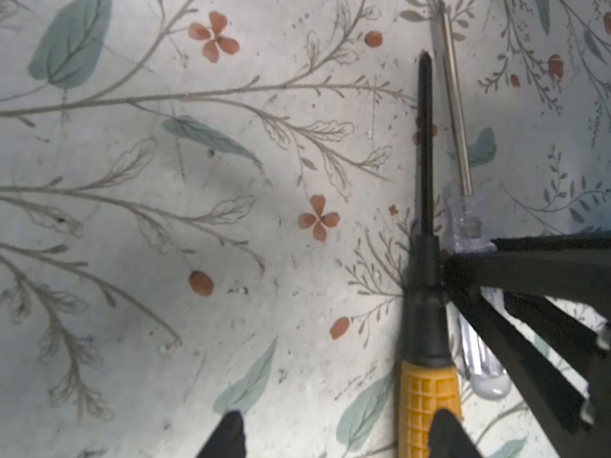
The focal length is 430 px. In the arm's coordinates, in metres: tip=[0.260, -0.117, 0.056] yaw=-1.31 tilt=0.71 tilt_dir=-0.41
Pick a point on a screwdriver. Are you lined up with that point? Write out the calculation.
Screwdriver: at (429, 385)
Spot straight below the gripper: (263, 375)
Offset right in the picture ~ 0.052 m
Offset up in the picture ~ -0.007 m
Picture right, in the arm's axes = (cos(yaw), sin(yaw)) = (cos(-1.31), sin(-1.31)) = (0.258, -0.966)
Picture up, in the arm's axes = (-sin(yaw), cos(yaw)) = (0.966, 0.258)
Move = offset right * picture right + offset up * picture up = 0.052 * (0.258, -0.966) + (-0.007) * (0.966, 0.258) = (0.007, -0.052) m
New position = tip + move = (0.260, -0.117) + (0.007, -0.052) = (0.267, -0.169) m
Distance to move = sqrt(0.007**2 + (-0.052)**2) = 0.052 m
Lined up (within 0.02 m)? 0.052 >= 0.02, so no
